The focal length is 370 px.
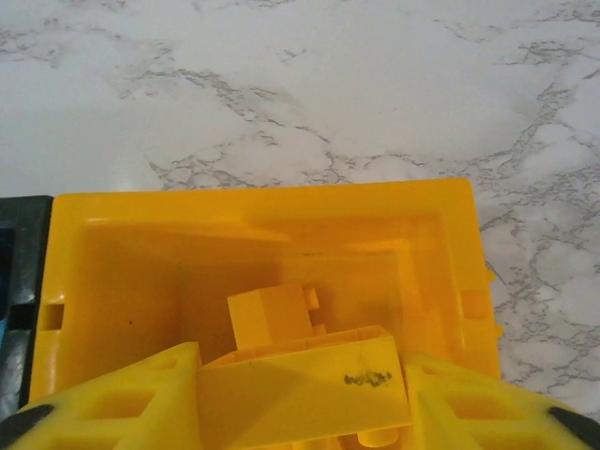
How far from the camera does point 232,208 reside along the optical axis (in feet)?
0.338

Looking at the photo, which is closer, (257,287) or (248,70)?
(257,287)

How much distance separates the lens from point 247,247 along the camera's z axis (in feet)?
0.457

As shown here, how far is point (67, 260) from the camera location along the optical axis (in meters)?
0.101

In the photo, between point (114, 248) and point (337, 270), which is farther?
point (337, 270)

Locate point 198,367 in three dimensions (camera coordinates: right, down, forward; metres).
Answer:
(-0.022, 0.030, 0.081)

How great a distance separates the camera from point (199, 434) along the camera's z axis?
72mm

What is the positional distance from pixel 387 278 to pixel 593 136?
129 mm

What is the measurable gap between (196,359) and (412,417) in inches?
1.86

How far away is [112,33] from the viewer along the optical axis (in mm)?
215

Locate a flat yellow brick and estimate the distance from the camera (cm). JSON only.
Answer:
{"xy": [300, 384], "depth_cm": 8.0}

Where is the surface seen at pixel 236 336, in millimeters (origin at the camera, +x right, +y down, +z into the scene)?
(-24, 41, 140)

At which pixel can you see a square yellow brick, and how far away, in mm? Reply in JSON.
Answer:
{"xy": [266, 314], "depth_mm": 140}

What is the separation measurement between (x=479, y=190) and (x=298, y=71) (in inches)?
4.48

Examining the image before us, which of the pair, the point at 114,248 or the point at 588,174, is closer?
the point at 114,248

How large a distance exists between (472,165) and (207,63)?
6.01 inches

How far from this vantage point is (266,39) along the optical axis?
20.8 centimetres

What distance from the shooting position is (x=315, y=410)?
78 millimetres

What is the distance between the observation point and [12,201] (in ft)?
0.354
